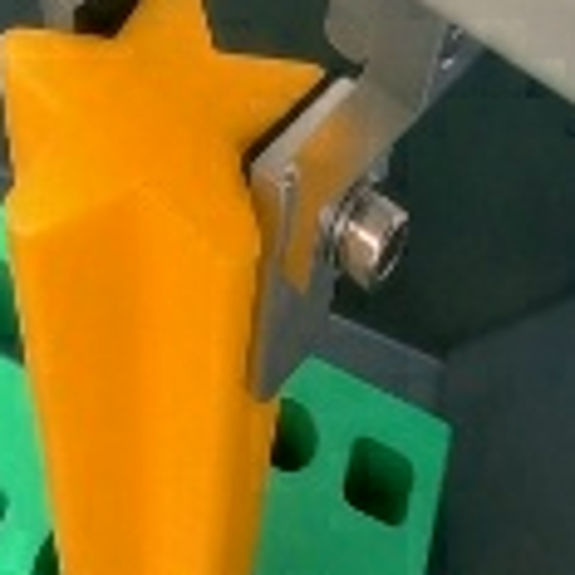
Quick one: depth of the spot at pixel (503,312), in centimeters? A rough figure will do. roughly 40 cm
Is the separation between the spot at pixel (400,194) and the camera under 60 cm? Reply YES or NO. YES
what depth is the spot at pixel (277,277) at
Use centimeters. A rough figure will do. roughly 13 cm
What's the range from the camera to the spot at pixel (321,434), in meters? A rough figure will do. roughly 0.32 m
